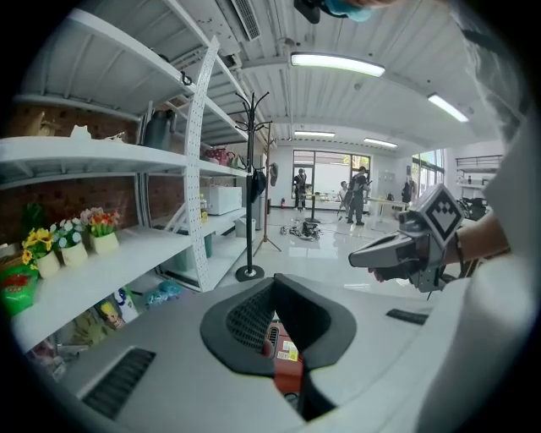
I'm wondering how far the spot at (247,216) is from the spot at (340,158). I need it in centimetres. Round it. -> They're about 499 centimetres apart.
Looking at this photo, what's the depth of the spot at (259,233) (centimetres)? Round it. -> 239 centimetres.
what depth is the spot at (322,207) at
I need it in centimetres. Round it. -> 495 centimetres, roughly.
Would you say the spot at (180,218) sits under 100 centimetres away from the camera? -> yes
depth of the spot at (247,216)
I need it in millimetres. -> Approximately 1100 millimetres.
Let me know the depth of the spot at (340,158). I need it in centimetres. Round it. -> About 445 centimetres.
